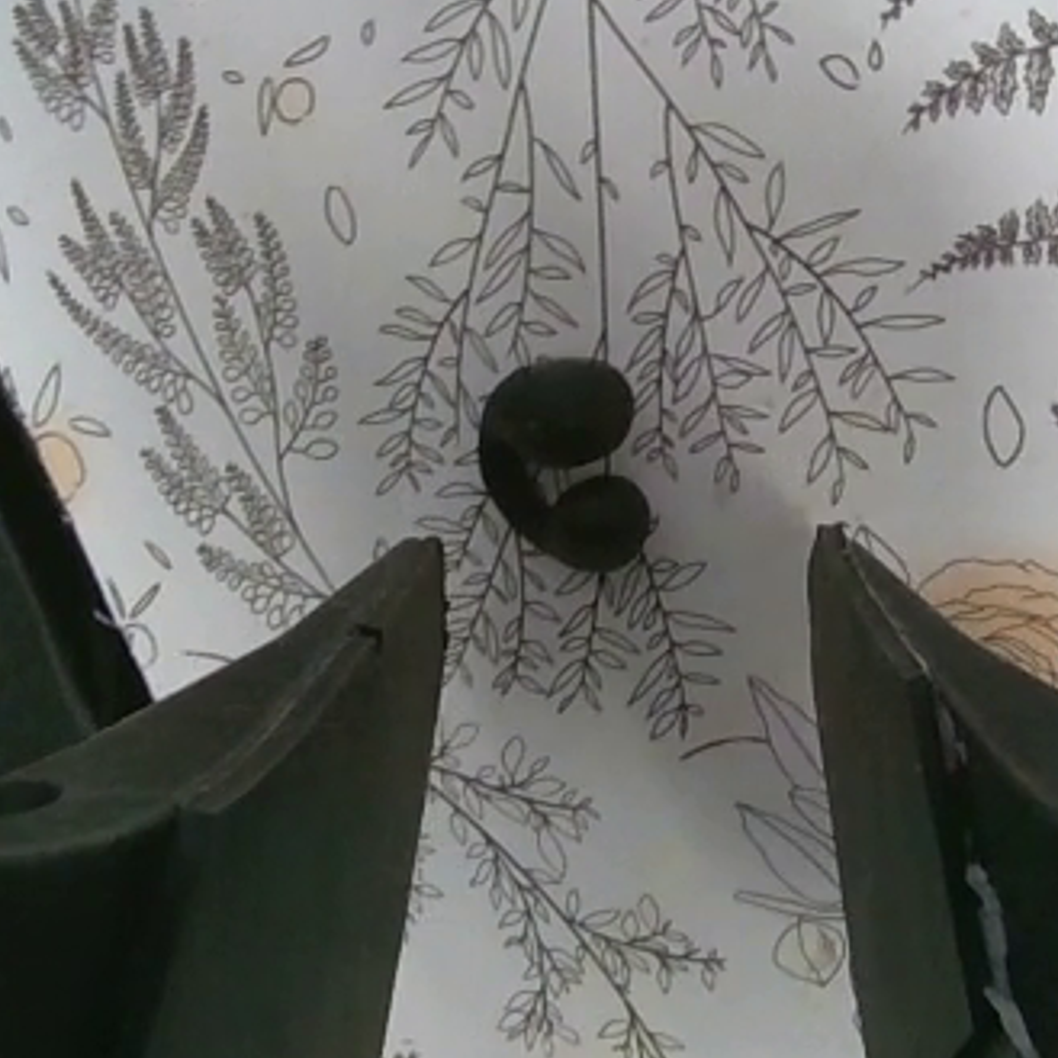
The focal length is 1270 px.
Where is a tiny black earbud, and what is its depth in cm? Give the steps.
Pixel: (561, 416)
Edge pixels: (547, 361), (576, 568)
Span in the image = √((576 − 547)² + (568 − 361)²) = 209 px
Actual span ≈ 2.7 cm
Depth = focal length × actual span / span in the image = 1270 × 2.7 / 209 = 16.4 cm
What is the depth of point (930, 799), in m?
0.09
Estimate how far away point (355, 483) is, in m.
0.17
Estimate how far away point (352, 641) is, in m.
0.11
